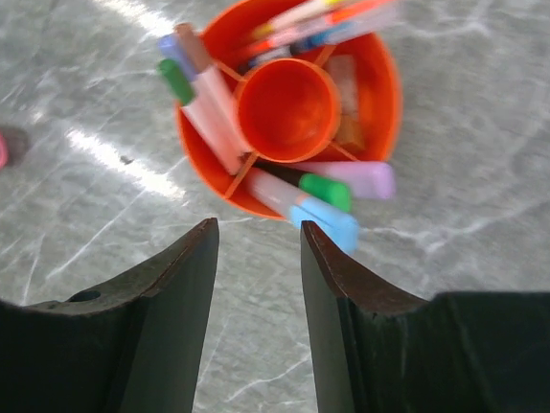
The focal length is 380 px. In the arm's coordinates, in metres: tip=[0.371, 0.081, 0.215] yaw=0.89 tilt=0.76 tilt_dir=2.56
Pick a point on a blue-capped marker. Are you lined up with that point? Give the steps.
Blue-capped marker: pixel (275, 193)
Where the gripper would land if lowered straight down: (279, 188)
Offset right in the image: about -0.002 m
Offset up in the image: about -0.003 m
Image right, in the arm's axes = (cos(yaw), sin(yaw)) = (cos(0.89), sin(0.89)) = (0.629, 0.777)
Image up, in the arm's axes = (-sin(yaw), cos(yaw)) = (-0.777, 0.629)
Move = offset right * image right + offset up * image up = -0.002 * (0.629, 0.777) + (-0.003) * (-0.777, 0.629) = (0.001, -0.003) m
Goal = tip + move = (0.371, 0.081) + (0.001, -0.003) = (0.372, 0.078) m
Length of the move = sqrt(0.001^2 + (-0.003)^2) = 0.003 m
Lined up (within 0.02 m)? 0.003 < 0.02, so yes
